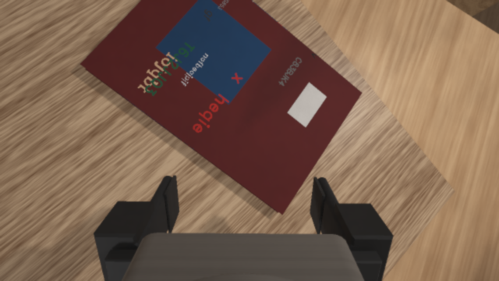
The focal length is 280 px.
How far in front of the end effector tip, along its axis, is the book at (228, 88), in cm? Around 7.4cm to go.
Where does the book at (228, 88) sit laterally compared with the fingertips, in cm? 1.2cm left, approximately.
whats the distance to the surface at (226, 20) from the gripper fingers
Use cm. The surface at (226, 20) is 13.6cm away.
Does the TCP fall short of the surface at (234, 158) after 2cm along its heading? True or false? true
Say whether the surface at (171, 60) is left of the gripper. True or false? true
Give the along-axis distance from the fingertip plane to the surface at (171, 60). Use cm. 7.5cm.
